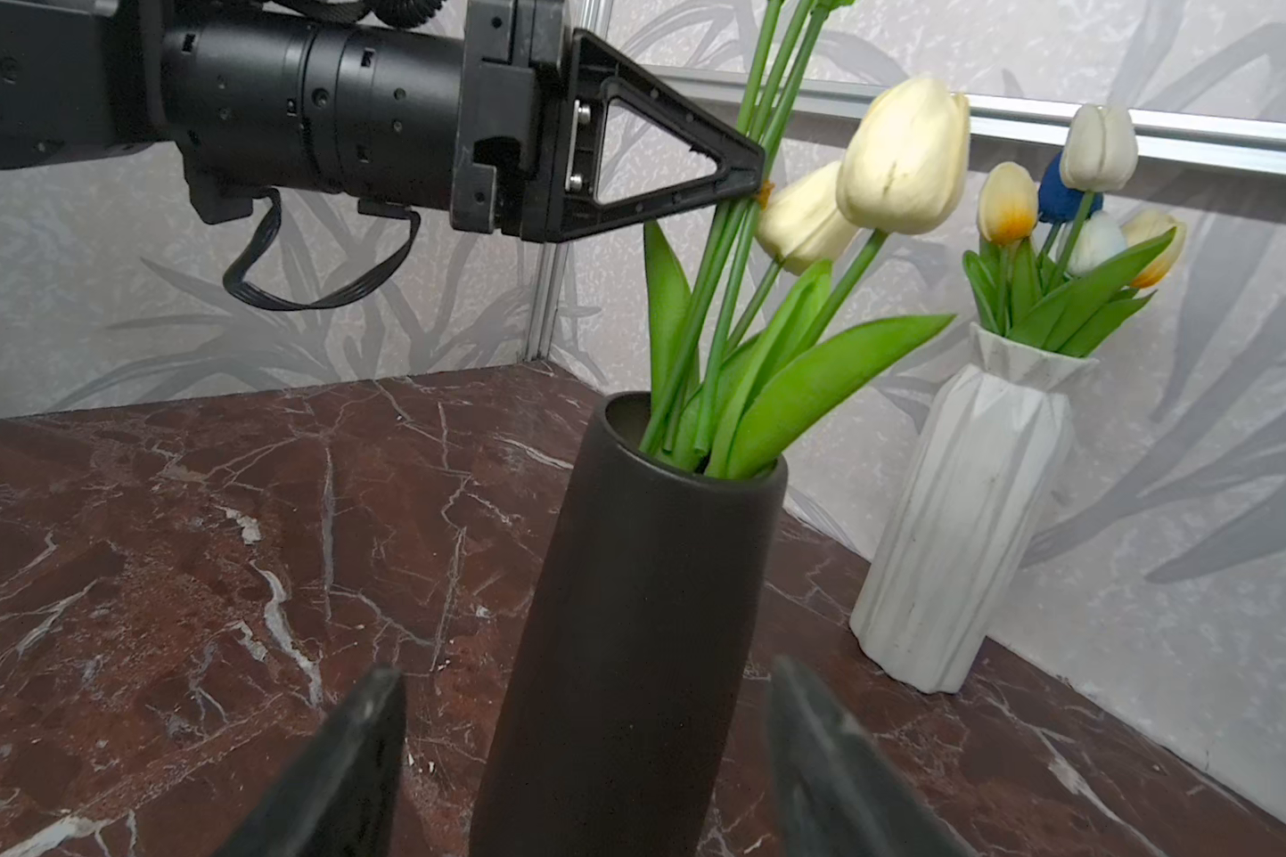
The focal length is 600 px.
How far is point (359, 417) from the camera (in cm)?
63.2
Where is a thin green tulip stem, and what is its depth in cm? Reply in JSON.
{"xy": [1085, 194], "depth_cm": 35.8}
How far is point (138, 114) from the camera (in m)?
0.198
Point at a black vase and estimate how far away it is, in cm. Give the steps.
Position in the image: (633, 650)
Edge pixels: (525, 625), (740, 683)
Size in the image = sqrt((740 - 525)**2 + (683 - 625)**2) = 223 px
Actual size ~ 7.9 cm
Depth = focal length * actual size / size in the image = 600 * 7.9 / 223 = 21.3 cm
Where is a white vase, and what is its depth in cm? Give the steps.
Position in the image: (995, 436)
Edge pixels: (902, 680), (1031, 347)
Size in the image = sqrt((1031 - 902)**2 + (680 - 347)**2) = 357 px
Actual size ~ 23.7 cm
Depth = focal length * actual size / size in the image = 600 * 23.7 / 357 = 39.8 cm
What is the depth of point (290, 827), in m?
0.063
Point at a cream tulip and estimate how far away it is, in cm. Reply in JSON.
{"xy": [906, 157], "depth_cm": 18.2}
